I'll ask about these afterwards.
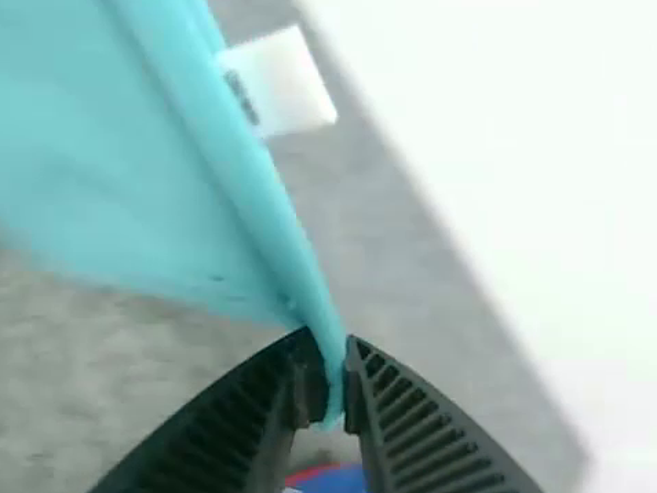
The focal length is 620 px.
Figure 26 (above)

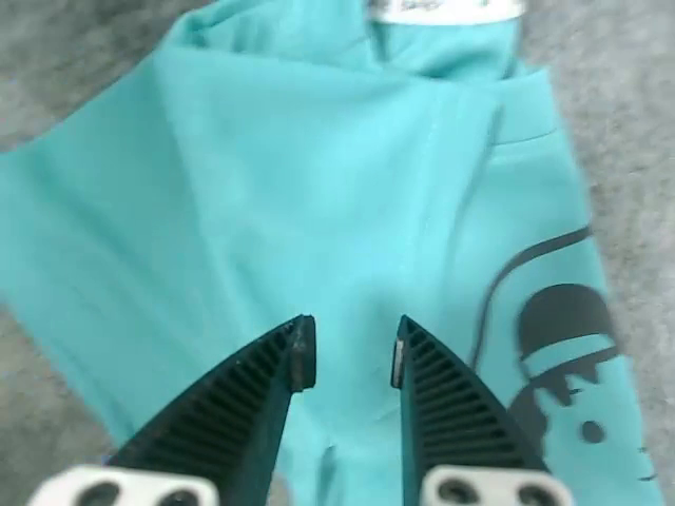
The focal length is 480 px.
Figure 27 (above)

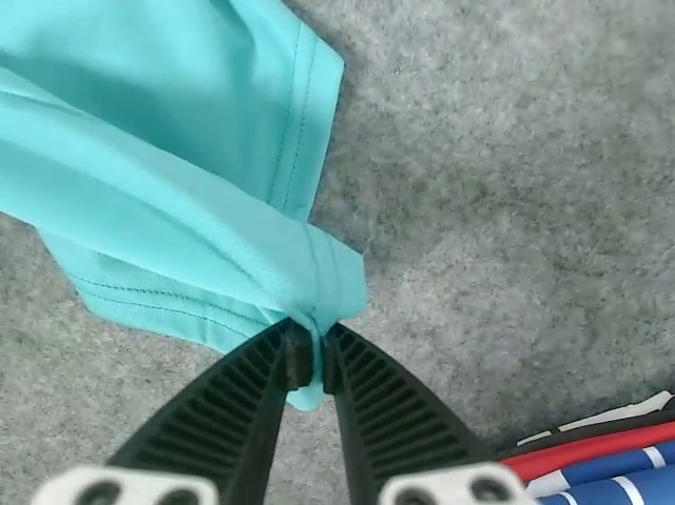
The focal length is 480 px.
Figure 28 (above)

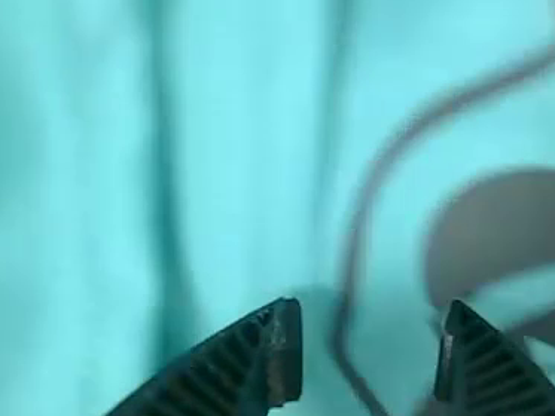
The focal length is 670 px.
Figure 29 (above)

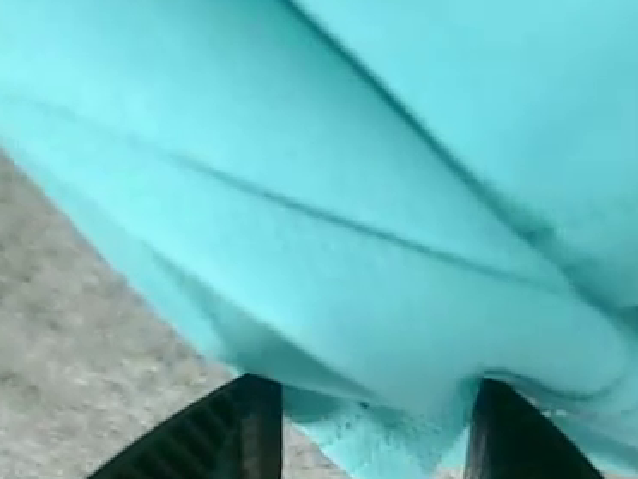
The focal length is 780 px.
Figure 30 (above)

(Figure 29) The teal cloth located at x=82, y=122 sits 14.4 cm from the camera.
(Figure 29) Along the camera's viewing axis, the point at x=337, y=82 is 13.3 cm out.
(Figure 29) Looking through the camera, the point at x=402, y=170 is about 13.4 cm away.
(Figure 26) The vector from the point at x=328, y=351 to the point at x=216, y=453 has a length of 3.7 cm.
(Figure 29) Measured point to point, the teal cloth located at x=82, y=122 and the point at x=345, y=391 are 8.1 cm apart.
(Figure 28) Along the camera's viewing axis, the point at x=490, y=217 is 21.1 cm out.
